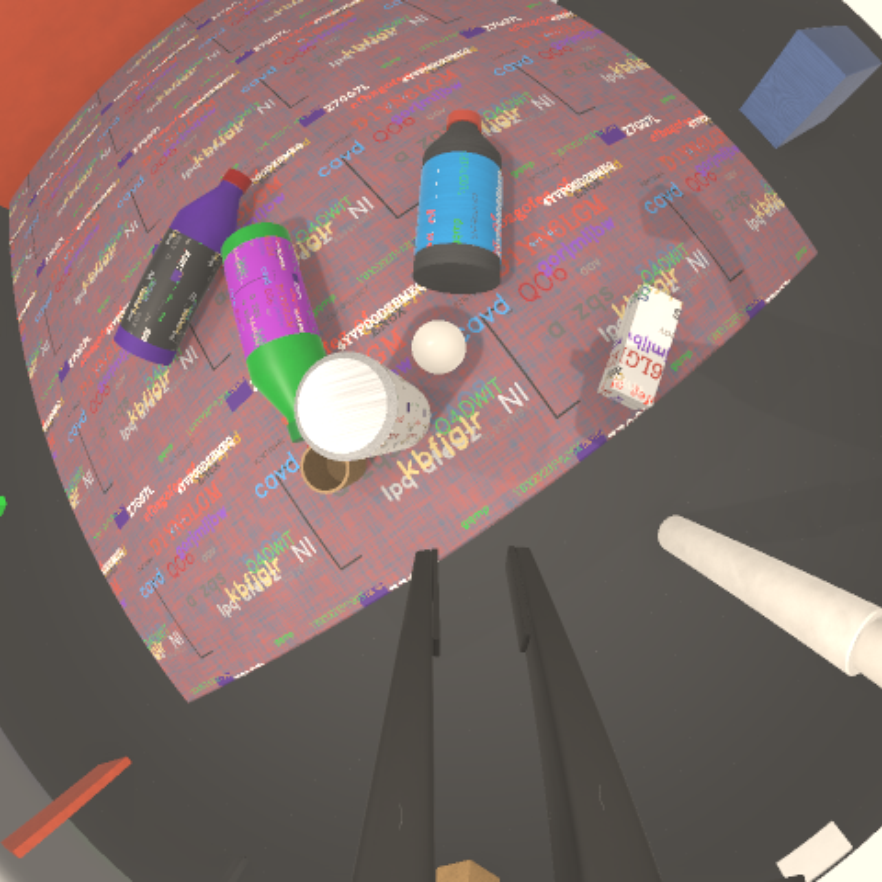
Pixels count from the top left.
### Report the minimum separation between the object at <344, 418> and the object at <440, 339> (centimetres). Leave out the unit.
1.4

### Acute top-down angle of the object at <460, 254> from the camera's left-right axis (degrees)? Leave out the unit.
86

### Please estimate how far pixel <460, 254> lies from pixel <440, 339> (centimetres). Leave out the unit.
6.0

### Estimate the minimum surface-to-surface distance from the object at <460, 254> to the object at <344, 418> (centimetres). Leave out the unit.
7.5

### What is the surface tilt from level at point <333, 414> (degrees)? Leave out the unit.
0

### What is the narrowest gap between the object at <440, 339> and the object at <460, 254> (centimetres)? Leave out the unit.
2.9

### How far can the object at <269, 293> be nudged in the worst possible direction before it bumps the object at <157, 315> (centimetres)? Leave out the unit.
1.4

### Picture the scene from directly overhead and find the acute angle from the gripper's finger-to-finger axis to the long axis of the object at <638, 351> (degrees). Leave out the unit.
67

